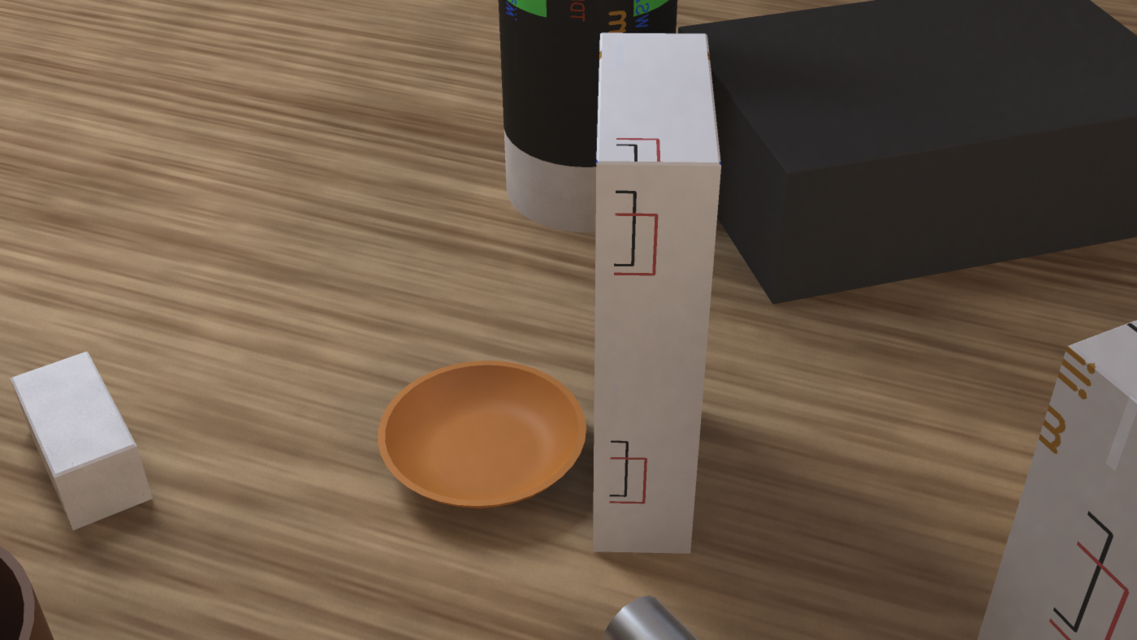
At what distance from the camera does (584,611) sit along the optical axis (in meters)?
0.494

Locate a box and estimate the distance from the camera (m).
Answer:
(651, 285), 0.432 m

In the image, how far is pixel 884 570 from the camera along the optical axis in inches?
20.04

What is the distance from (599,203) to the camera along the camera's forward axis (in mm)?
412

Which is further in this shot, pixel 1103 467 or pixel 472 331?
pixel 472 331

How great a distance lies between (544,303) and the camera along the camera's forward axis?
0.638 m

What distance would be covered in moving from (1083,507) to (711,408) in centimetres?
24.3

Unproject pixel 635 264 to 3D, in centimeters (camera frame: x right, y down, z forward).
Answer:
(2.2, -1.8, 42.7)

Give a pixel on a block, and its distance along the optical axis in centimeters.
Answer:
(82, 439), 52.2 centimeters

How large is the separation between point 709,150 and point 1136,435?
151 millimetres

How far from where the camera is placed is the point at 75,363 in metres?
0.557

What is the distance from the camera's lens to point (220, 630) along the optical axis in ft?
1.604

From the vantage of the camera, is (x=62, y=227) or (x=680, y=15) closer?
(x=62, y=227)

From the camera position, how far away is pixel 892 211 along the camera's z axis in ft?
2.033

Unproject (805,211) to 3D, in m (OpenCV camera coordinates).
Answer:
(0.109, -0.050, 0.605)

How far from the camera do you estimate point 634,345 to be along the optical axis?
17.66 inches

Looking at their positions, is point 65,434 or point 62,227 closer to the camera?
point 65,434

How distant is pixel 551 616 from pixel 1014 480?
20.3cm

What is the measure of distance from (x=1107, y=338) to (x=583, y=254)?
14.09 inches
